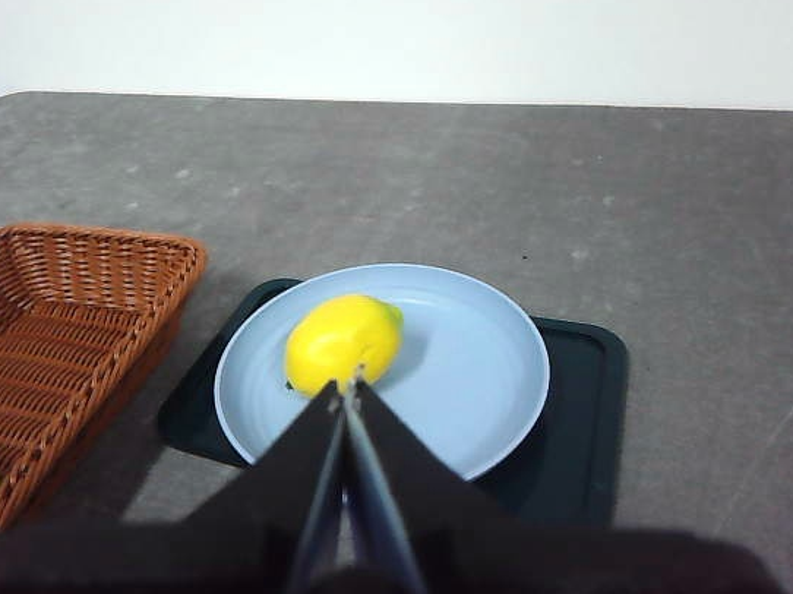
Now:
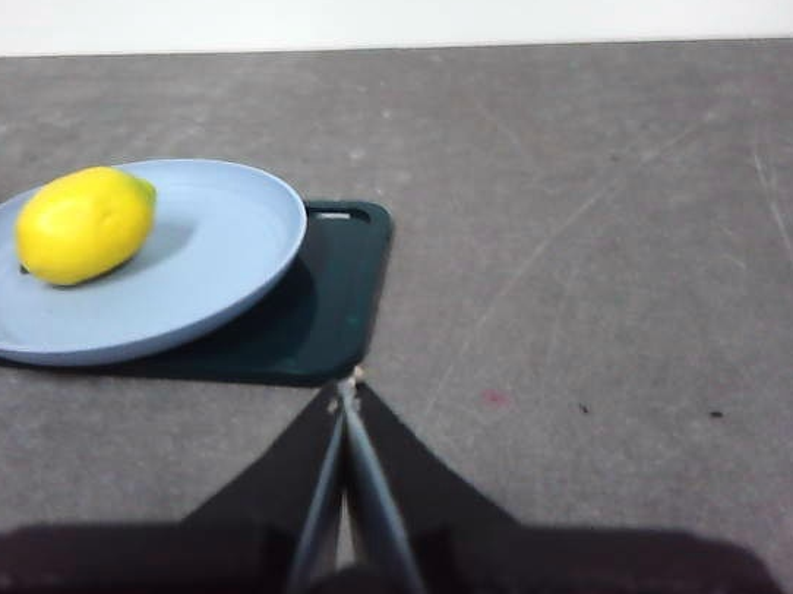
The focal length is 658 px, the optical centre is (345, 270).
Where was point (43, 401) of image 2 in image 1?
hidden
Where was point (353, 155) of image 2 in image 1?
[575, 255]
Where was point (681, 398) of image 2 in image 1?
out of view
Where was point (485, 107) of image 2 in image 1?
[718, 200]
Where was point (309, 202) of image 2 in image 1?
[538, 320]
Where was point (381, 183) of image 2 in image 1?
[609, 297]
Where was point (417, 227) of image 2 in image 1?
[654, 362]
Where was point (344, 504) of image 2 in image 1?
on the gripper
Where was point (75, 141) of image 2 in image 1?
[301, 211]
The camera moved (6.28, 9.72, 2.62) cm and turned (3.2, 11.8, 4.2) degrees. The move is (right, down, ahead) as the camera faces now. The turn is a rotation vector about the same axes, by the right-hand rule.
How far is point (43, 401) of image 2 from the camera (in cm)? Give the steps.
Match in image 1: hidden, so can't triangulate
Depth by eye ≈ 30.9 cm
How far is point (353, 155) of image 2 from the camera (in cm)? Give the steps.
Match in image 1: (575, 255)
Lens distortion: small
With the camera's turn undone = (575, 255) rotated by (-3.2, -11.8, -4.2) degrees = (431, 281)
Parallax in y = 281 - 155 = 126 px
Pixels from centre = 281 - 270 = 11 px
Depth = (focal length × move down - pixels from centre × move ahead) / parallax = (658 × 9.72 - 11 × 2.62) / 126 = (6395.76 - 28.82) / 126 = 6366.94 / 126 = 50.5 cm
